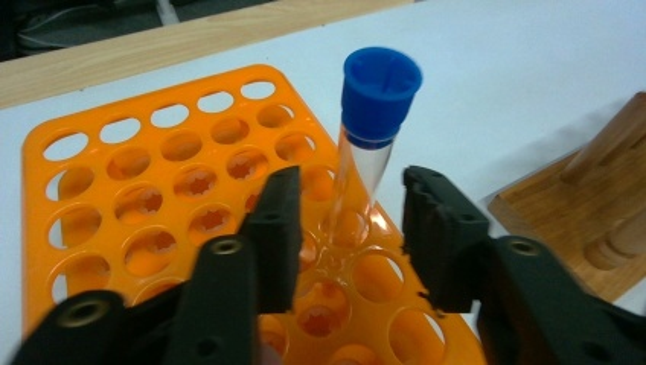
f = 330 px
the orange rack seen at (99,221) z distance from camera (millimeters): 127
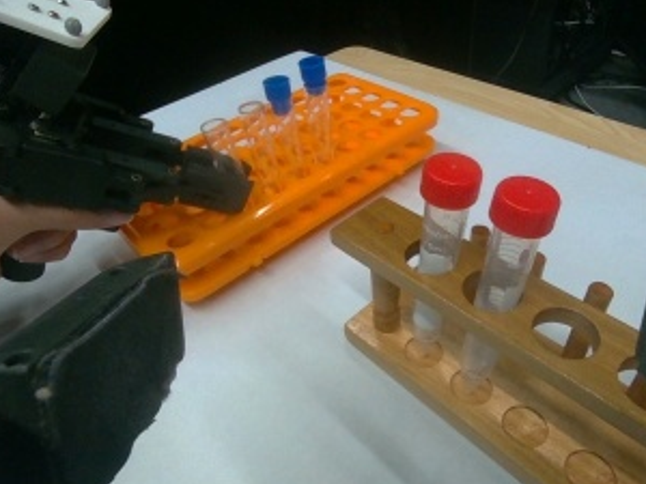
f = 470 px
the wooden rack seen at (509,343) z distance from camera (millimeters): 158
